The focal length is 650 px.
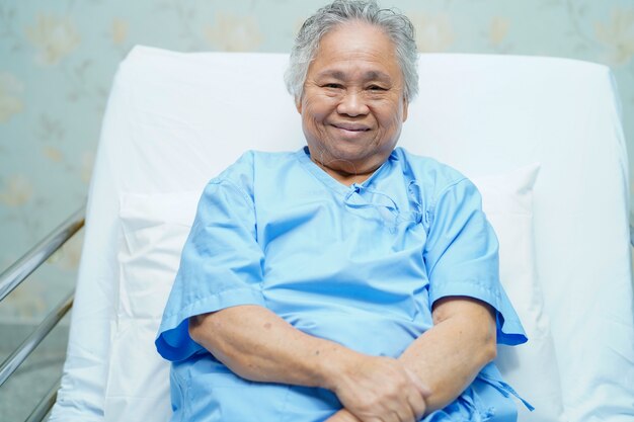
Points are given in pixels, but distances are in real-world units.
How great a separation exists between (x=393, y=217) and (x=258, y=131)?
0.53 metres

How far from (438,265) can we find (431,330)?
0.14 meters

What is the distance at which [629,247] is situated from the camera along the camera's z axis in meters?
1.46

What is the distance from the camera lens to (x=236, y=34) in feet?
6.56

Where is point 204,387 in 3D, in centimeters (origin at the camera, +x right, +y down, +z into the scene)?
(-19, 29, 107)

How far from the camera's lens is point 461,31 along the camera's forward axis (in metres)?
1.95

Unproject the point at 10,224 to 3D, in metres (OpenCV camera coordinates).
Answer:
(-1.05, 0.05, 2.22)

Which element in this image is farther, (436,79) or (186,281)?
(436,79)

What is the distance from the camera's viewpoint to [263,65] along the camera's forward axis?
1684 millimetres

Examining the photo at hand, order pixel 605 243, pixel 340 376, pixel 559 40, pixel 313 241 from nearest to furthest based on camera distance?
pixel 340 376 < pixel 313 241 < pixel 605 243 < pixel 559 40

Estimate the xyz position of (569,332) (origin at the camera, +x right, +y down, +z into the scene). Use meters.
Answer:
(0.54, 0.26, 1.39)

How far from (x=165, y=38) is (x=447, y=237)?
1.23m

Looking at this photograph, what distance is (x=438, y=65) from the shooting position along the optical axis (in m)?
1.66

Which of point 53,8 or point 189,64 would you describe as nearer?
point 189,64

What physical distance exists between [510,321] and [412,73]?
1.78ft

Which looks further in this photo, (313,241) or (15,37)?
(15,37)

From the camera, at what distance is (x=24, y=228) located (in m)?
2.22

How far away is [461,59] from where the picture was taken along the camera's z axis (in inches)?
65.7

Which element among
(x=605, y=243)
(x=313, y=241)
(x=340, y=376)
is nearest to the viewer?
(x=340, y=376)

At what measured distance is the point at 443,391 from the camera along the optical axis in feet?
3.32

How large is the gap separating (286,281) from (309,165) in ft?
0.97

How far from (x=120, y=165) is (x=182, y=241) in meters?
0.32

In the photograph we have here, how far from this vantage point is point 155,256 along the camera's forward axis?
1.37 m
